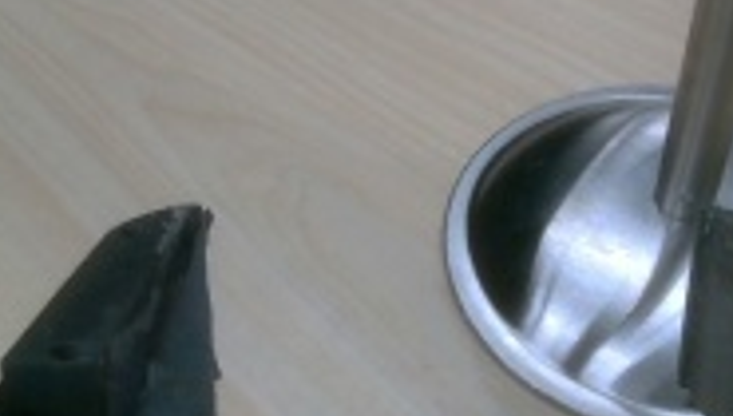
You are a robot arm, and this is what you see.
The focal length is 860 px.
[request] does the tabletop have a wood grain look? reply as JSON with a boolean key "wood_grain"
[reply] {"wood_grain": true}
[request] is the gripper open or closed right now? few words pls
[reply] It's open
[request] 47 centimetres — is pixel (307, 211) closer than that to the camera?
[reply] Yes.
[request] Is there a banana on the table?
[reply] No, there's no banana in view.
